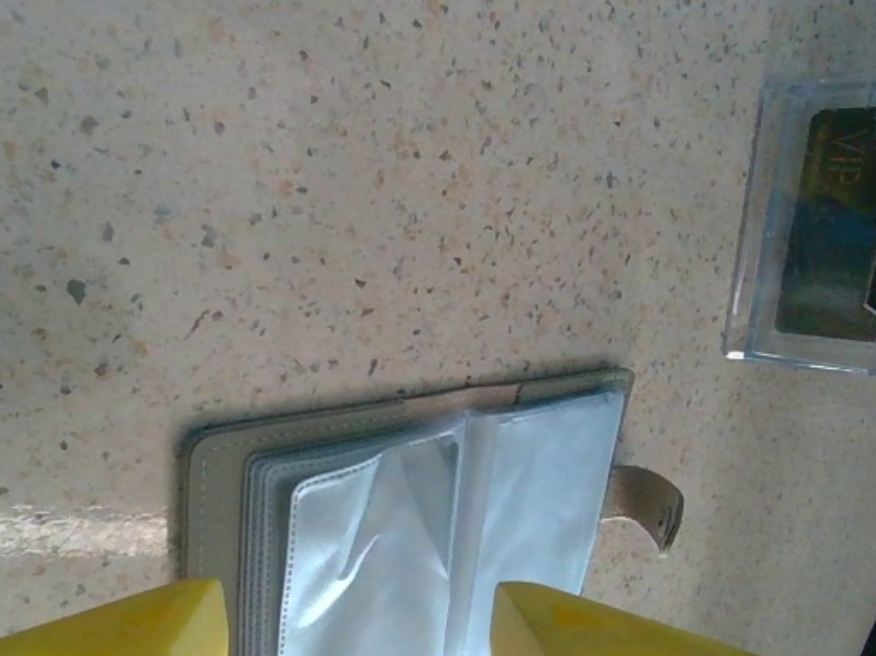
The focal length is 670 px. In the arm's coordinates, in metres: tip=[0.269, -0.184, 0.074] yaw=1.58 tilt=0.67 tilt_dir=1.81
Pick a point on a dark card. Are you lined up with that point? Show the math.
Dark card: at (847, 215)
Spot straight below the gripper: (184, 459)
Error right in the image ~ 0.246 m
Error up in the image ~ 0.035 m
Image right, in the arm's axes = (cos(yaw), sin(yaw)) = (cos(1.58), sin(1.58)) = (-0.009, 1.000)
Image up, in the arm's axes = (-sin(yaw), cos(yaw)) = (-1.000, -0.009)
Move = error right * image right + error up * image up = 0.246 * (-0.009, 1.000) + 0.035 * (-1.000, -0.009) = (-0.037, 0.246) m
New position = tip + move = (0.269, -0.184) + (-0.037, 0.246) = (0.232, 0.062) m
Distance to move = sqrt((-0.037)**2 + 0.246**2) = 0.249 m
Lined up (within 0.02 m)? 0.249 >= 0.02, so no
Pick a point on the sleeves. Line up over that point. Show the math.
Sleeves: at (358, 644)
Spot straight below the gripper: (184, 459)
Error right in the image ~ 0.036 m
Error up in the image ~ -0.060 m
Image right, in the arm's axes = (cos(yaw), sin(yaw)) = (cos(1.58), sin(1.58)) = (-0.009, 1.000)
Image up, in the arm's axes = (-sin(yaw), cos(yaw)) = (-1.000, -0.009)
Move = error right * image right + error up * image up = 0.036 * (-0.009, 1.000) + (-0.060) * (-1.000, -0.009) = (0.060, 0.037) m
New position = tip + move = (0.269, -0.184) + (0.060, 0.037) = (0.329, -0.147) m
Distance to move = sqrt(0.060**2 + 0.037**2) = 0.070 m
Lined up before moving (within 0.02 m)? 0.070 >= 0.02, so no
